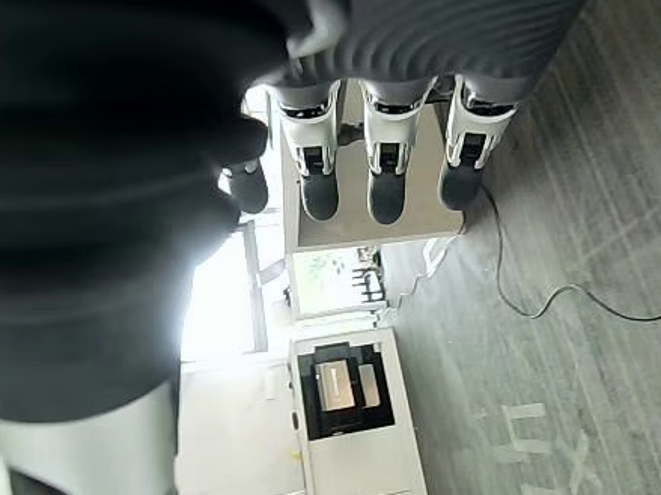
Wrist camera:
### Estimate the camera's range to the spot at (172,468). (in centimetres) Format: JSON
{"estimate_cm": 8.1}

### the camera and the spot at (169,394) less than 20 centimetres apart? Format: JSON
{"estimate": true}

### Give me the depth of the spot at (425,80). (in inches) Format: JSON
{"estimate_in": 4.2}

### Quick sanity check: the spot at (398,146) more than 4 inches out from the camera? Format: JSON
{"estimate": true}

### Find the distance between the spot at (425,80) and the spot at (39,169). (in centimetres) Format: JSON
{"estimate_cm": 8.3}

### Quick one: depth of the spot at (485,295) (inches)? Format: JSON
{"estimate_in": 73.3}

